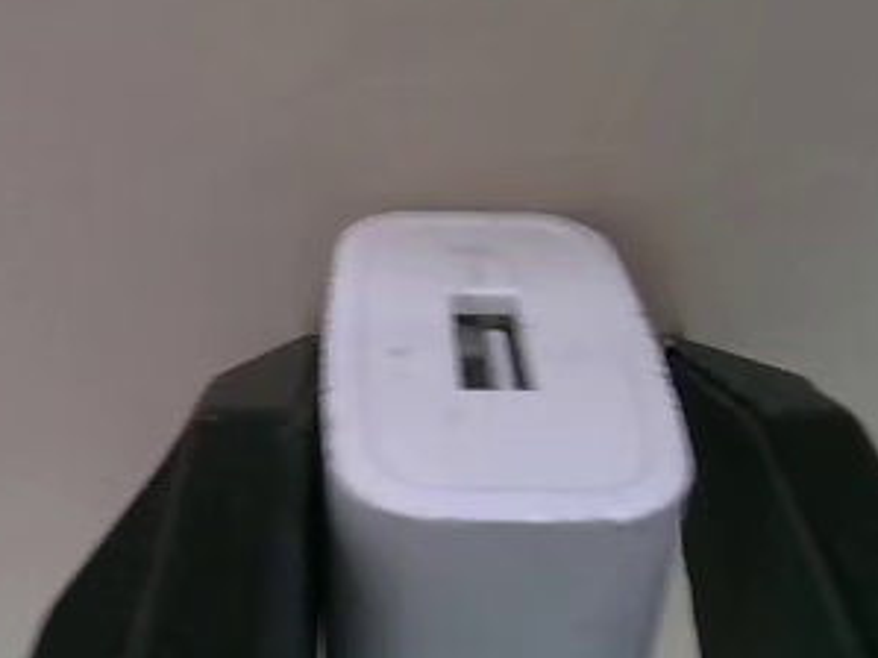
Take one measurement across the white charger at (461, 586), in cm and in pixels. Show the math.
True size ≈ 2.3 cm
Endpoints: (330, 586), (668, 586)
Size in pixels = 668 - 330 = 338 px
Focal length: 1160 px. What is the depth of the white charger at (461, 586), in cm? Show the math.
Distance from the camera = focal length * true size / size in pixels = 1160 * 2.3 / 338 = 7.9 cm
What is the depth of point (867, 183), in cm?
9.1
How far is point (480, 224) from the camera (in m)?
0.10
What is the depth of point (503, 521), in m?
0.07
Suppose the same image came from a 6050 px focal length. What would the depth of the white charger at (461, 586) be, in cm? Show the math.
Distance from the camera = focal length * true size / size in pixels = 6050 * 2.3 / 338 = 41.2 cm
